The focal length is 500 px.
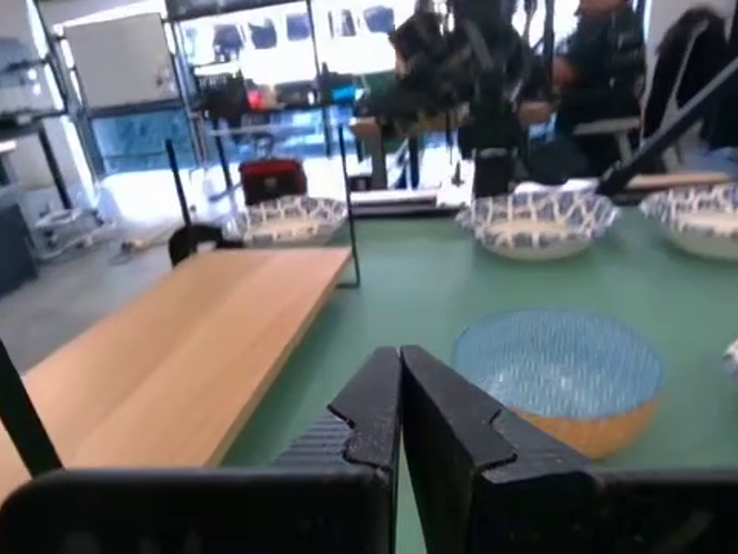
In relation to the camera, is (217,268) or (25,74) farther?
(25,74)

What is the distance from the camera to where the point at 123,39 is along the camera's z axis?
13.335 ft

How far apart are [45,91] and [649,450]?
14.417 ft

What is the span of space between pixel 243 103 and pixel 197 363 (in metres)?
3.649

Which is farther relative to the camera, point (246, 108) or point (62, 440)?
point (246, 108)

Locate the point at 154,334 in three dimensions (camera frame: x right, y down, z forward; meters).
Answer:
(-0.185, 0.050, 0.422)

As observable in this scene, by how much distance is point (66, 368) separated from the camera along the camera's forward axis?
38.0cm

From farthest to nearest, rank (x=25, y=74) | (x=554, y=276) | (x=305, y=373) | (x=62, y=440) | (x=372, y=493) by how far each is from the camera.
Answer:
(x=25, y=74)
(x=554, y=276)
(x=305, y=373)
(x=62, y=440)
(x=372, y=493)

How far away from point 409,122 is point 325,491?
1.922 ft

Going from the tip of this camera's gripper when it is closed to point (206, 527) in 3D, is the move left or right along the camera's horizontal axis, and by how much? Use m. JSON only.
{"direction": "left", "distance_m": 0.018}

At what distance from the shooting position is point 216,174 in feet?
13.371

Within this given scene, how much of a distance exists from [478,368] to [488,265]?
0.260 m

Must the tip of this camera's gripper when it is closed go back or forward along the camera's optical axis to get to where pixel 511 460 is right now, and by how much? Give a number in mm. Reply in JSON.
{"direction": "back", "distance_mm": 50}

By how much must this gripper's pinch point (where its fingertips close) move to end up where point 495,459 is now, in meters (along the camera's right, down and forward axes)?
(0.009, 0.002, -0.049)

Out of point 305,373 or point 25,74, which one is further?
point 25,74

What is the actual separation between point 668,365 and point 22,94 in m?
4.438

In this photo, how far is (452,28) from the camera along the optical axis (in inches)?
22.18

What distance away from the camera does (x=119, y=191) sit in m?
4.515

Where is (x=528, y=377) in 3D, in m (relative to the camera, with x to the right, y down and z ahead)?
(0.112, 0.071, 0.355)

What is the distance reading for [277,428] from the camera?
0.367m

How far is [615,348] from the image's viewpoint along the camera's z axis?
32.5 cm

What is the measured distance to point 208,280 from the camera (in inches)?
20.65

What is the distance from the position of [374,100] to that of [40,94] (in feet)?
13.256

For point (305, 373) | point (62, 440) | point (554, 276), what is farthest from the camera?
point (554, 276)

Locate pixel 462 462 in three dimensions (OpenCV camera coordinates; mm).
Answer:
(12, 24, 64)

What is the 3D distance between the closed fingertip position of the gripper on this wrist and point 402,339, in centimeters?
35.4

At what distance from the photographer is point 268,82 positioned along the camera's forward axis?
3744 mm
